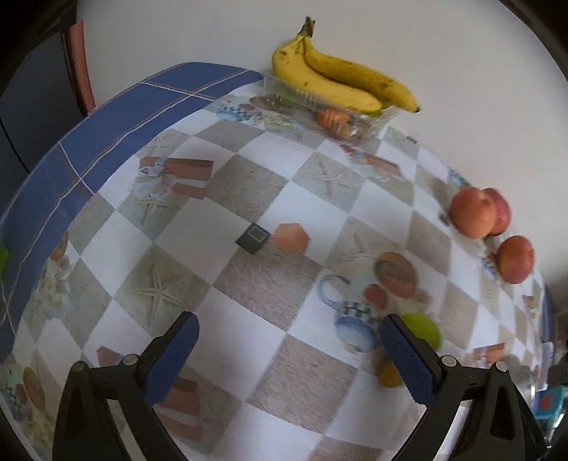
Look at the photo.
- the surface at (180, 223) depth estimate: 17.2 centimeters
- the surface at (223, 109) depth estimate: 25.4 centimeters
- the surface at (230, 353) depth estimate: 13.8 centimeters
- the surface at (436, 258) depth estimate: 19.8 centimeters
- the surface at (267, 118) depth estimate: 25.6 centimeters
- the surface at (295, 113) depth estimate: 26.8 centimeters
